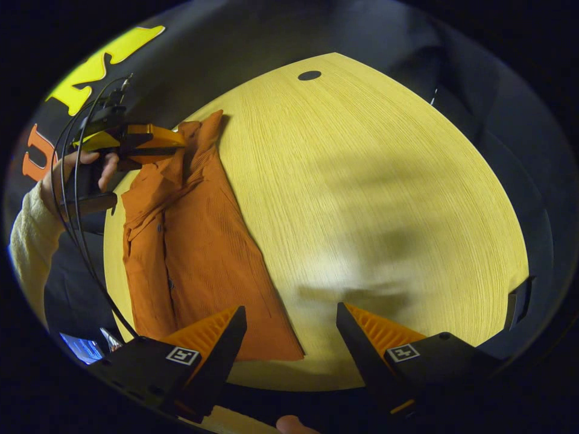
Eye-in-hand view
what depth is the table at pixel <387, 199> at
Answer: 206 mm
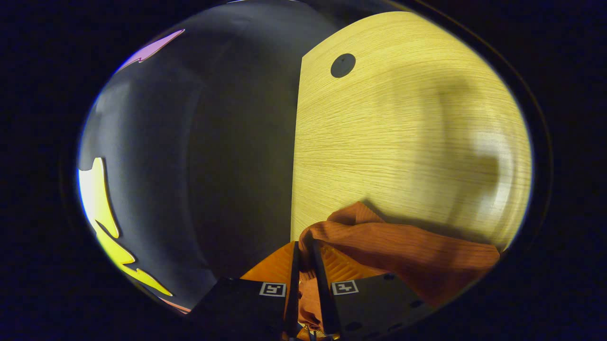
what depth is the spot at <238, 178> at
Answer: 249 mm
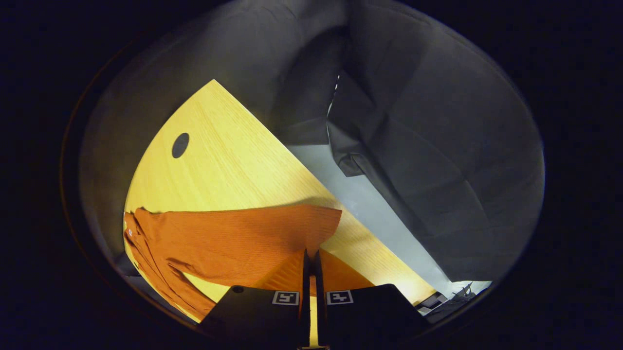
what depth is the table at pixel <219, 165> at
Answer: 195 mm
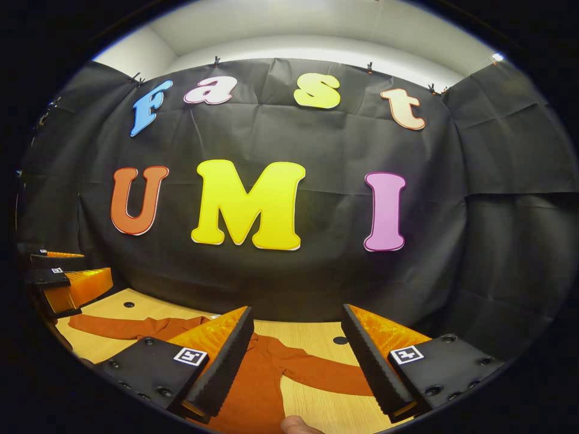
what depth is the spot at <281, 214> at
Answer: 611 mm
